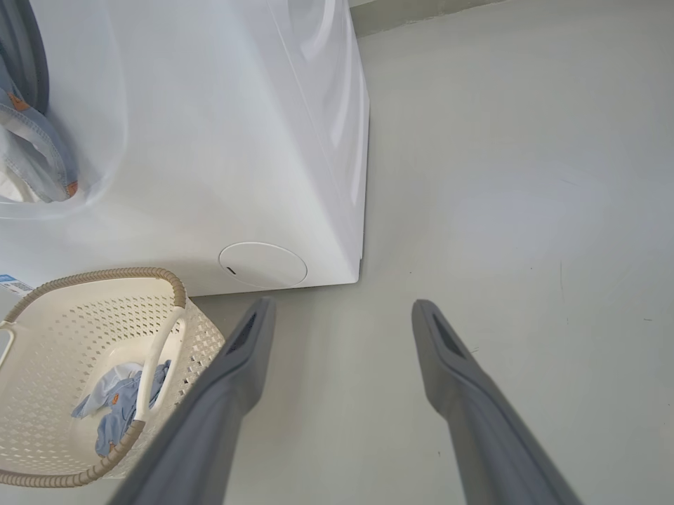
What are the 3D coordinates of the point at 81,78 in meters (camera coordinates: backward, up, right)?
(-0.238, 0.126, -0.185)

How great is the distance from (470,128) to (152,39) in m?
0.464

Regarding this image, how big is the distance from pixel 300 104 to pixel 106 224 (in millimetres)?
248

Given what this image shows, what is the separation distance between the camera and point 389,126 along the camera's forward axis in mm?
592

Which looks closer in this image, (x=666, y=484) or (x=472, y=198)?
(x=666, y=484)

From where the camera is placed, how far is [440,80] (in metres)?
0.618

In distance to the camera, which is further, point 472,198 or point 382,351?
point 472,198

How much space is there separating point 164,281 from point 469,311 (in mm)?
337

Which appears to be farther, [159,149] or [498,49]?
[498,49]

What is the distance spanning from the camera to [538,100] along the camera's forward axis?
1.707ft

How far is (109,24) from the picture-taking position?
0.191 meters

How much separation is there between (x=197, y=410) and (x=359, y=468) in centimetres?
32.7

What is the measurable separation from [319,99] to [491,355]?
30.2 centimetres

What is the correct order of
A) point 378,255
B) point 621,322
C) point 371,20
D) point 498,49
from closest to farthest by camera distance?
point 621,322 < point 378,255 < point 498,49 < point 371,20

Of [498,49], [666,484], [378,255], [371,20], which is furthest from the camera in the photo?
[371,20]

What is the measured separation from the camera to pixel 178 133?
0.252 metres

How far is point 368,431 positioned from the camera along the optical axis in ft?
1.138

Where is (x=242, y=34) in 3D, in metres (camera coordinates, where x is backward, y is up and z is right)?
(-0.193, 0.126, -0.054)

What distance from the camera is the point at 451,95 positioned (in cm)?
58.8

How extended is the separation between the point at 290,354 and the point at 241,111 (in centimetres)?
28.7

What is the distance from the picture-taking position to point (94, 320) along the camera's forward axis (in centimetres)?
46.9

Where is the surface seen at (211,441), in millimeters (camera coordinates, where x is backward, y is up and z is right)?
(-59, -33, -22)

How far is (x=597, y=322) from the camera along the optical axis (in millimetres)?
338
